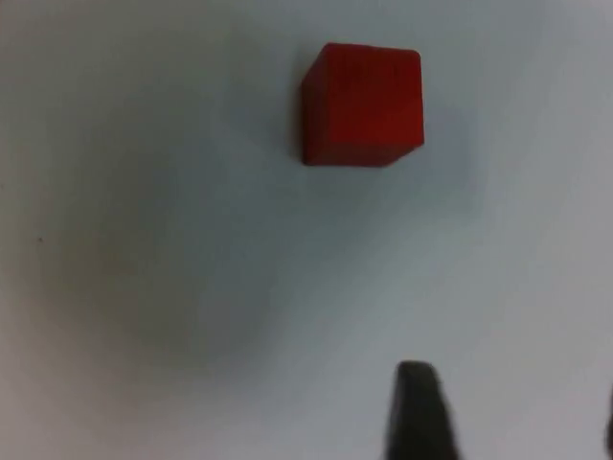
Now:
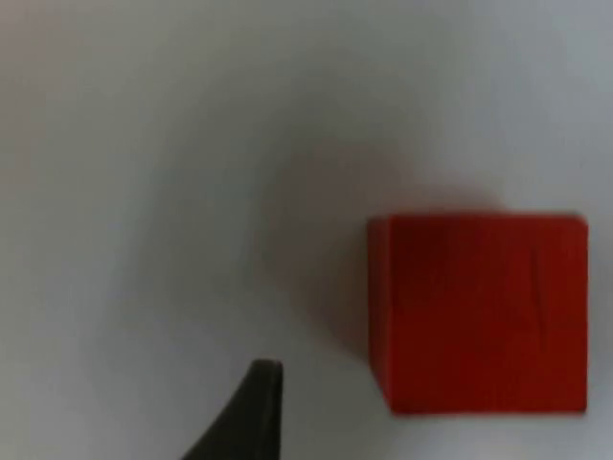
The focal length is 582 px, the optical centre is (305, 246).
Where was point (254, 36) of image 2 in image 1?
out of view
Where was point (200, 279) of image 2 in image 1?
[201, 103]
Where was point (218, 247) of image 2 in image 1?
[212, 85]
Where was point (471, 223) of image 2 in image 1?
[367, 46]
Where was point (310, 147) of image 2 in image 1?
[267, 31]
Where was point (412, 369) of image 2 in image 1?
[341, 116]
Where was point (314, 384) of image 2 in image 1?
[272, 172]
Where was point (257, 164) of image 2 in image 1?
[235, 37]
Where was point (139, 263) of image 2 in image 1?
[161, 89]
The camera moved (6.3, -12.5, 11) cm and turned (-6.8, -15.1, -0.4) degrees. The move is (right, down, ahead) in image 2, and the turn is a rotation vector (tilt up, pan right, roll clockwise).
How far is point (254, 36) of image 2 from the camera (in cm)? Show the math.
Match in image 1: out of view, so can't triangulate
Depth by eye ≈ 19.5 cm
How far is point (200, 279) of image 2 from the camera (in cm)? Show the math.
Match in image 1: (201, 103)
Lens distortion: small
With the camera's turn undone = (201, 103) rotated by (6.8, 15.1, 0.4) degrees = (356, 29)
Parallax in y = 29 - 279 = -250 px
Pixels from centre = 29 - 246 = -217 px
Depth = (focal length · move down - pixels from centre · move ahead) / parallax = (582 · (-12.5) - (-217) · 11) / (-250) = (-7275 - (-2387)) / (-250) = -4888 / (-250) = 19.6 cm
